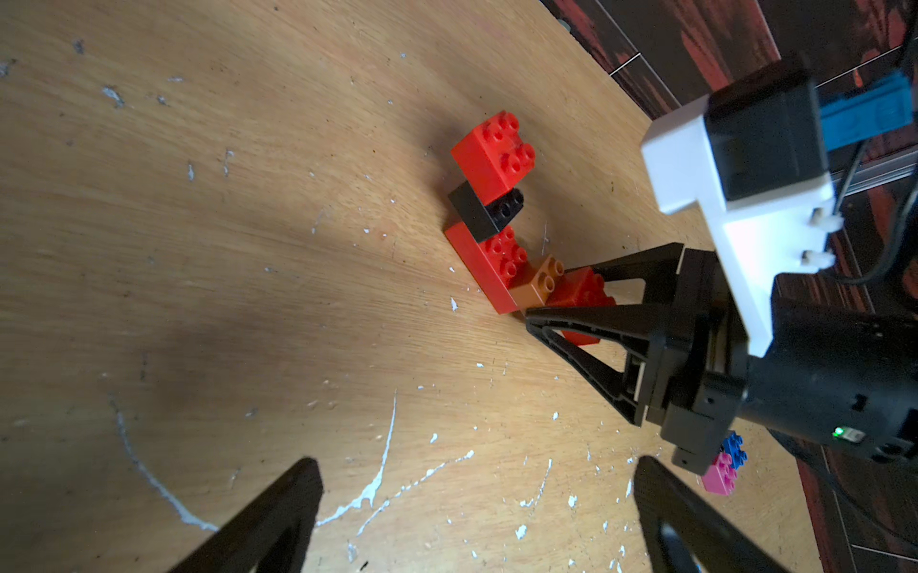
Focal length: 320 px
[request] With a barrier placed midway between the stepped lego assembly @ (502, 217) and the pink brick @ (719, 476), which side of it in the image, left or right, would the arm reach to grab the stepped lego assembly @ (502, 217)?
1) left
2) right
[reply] 1) left
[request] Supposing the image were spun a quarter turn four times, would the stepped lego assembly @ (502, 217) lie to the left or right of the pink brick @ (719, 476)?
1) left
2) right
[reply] 1) left
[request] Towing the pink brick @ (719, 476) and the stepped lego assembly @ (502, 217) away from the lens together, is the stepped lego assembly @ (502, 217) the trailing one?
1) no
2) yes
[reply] 2) yes
